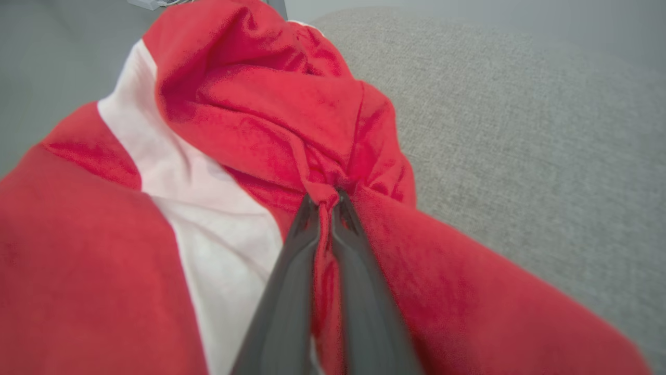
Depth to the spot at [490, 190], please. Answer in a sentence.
The depth is 4.0 inches.
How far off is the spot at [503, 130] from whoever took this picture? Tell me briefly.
Close to 4.7 inches.
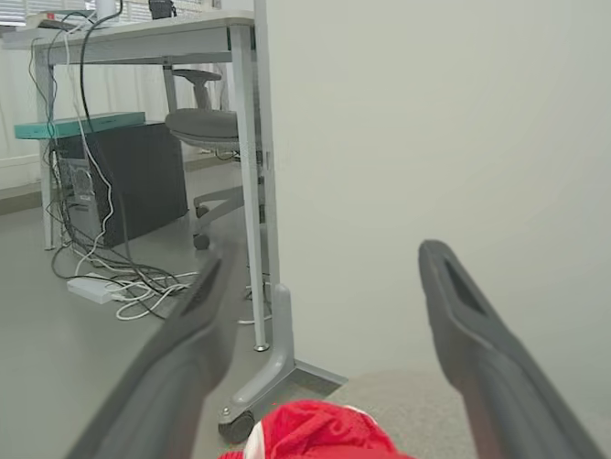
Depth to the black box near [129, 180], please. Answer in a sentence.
The depth is 73.7 inches.
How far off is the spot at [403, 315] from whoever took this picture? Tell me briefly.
Close to 30.2 inches.
